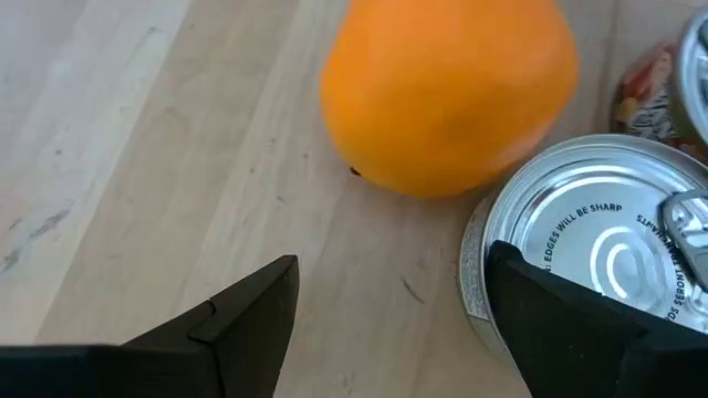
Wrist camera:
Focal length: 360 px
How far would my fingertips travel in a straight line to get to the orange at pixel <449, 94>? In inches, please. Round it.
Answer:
The separation between the fingertips and the orange at pixel <449, 94> measures 2 inches.
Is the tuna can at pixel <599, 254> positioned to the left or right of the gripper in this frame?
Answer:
The side of the gripper that the tuna can at pixel <599, 254> is on is the right.
